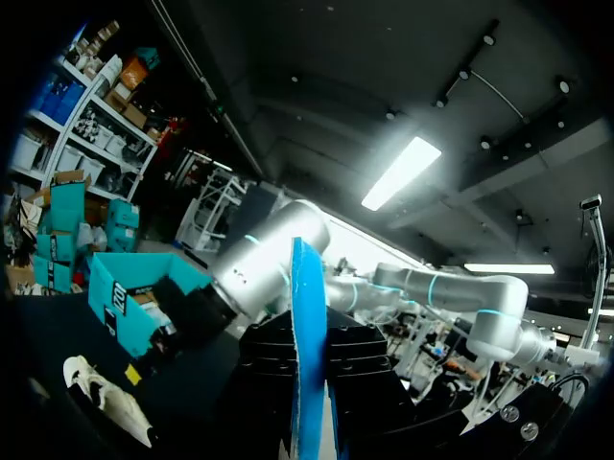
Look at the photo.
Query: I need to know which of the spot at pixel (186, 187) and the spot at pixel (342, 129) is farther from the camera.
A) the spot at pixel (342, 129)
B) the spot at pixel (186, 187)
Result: B
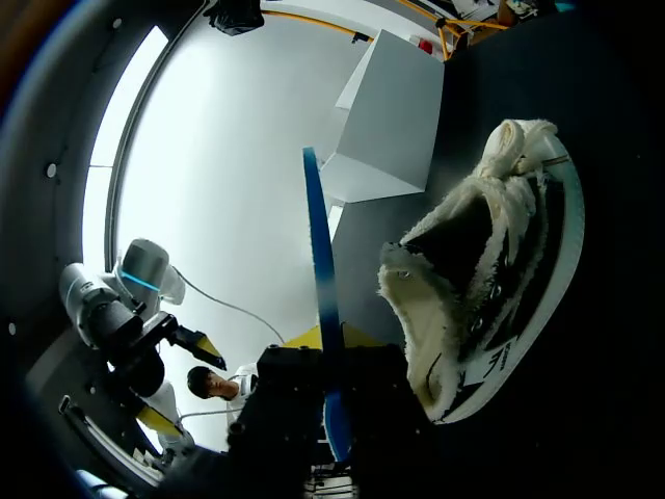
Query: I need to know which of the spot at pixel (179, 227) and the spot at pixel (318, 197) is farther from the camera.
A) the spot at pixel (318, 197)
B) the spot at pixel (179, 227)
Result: B
